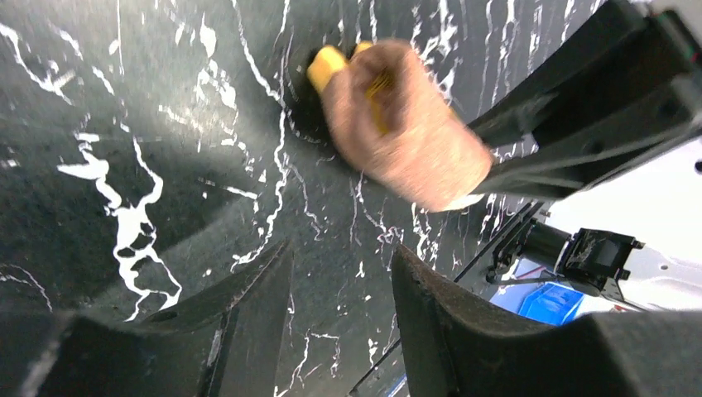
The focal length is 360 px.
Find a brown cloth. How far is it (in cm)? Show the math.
Location: (427, 159)
Edge pixels: (357, 168), (444, 102)
Span in pixels = √((444 - 357)² + (168 - 102)²) = 109 px
Actual span ≈ 5.1 cm
Distance = focal length · actual span / span in pixels = 360 · 5.1 / 109 = 16.8 cm
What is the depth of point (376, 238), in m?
0.266
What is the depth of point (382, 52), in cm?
15.9
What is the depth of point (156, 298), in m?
0.155
